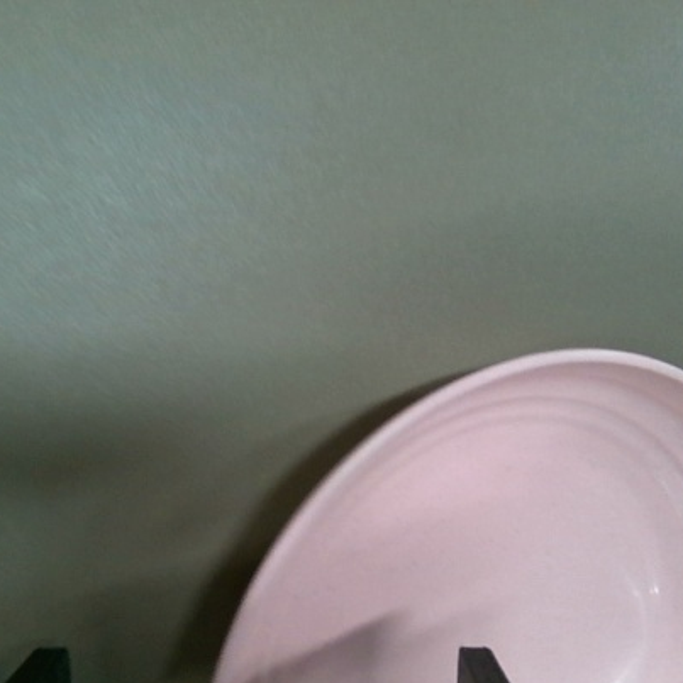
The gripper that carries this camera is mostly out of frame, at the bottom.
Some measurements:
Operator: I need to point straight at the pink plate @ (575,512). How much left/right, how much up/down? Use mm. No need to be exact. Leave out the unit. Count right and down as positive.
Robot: 90, -30
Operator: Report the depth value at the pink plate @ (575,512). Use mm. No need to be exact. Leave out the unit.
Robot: 194
